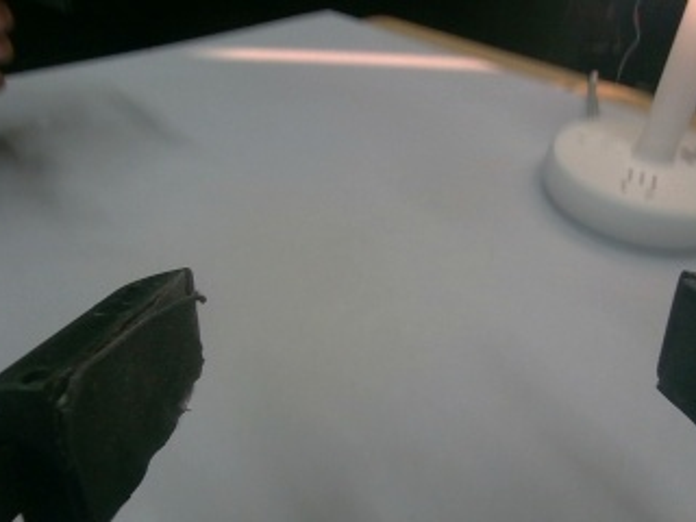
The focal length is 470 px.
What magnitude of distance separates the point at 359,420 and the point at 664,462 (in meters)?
0.11

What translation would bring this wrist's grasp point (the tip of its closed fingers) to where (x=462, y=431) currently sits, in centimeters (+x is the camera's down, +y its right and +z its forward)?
(5.9, 2.7, 6.6)

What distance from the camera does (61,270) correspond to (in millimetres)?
258

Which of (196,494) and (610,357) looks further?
(610,357)

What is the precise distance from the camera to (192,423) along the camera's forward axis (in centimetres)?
18.7

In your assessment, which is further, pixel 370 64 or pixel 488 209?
pixel 370 64

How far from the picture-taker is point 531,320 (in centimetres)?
21.7

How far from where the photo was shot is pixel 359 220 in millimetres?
283

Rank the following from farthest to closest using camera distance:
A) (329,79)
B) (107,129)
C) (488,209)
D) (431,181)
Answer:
(329,79) > (107,129) > (431,181) > (488,209)

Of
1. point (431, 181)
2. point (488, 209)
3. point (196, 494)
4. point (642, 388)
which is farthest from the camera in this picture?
point (431, 181)

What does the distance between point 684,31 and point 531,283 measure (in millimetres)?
146

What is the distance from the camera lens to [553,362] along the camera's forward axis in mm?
199

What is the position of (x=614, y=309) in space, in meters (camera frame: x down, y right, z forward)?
(0.024, 0.129, 0.219)

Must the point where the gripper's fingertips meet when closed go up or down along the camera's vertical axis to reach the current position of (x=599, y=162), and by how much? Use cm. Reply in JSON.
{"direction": "up", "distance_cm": 6.5}

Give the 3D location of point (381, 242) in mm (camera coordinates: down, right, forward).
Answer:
(-10, 19, 266)

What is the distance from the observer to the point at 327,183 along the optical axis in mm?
316

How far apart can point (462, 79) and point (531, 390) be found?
35.2cm

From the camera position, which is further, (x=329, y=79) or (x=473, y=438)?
(x=329, y=79)

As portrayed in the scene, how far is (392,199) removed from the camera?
30.0cm

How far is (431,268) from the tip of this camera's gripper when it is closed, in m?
0.14

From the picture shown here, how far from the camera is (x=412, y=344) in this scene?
0.21 m

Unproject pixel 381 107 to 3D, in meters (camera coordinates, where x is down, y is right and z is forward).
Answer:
(-0.133, 0.030, 0.407)

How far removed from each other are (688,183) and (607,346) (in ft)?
0.39

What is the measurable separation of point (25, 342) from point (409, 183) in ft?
0.74

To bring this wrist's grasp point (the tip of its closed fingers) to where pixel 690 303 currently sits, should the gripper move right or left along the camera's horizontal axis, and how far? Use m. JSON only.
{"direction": "right", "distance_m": 0.043}

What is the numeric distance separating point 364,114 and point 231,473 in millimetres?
307

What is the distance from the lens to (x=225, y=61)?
50.5 cm
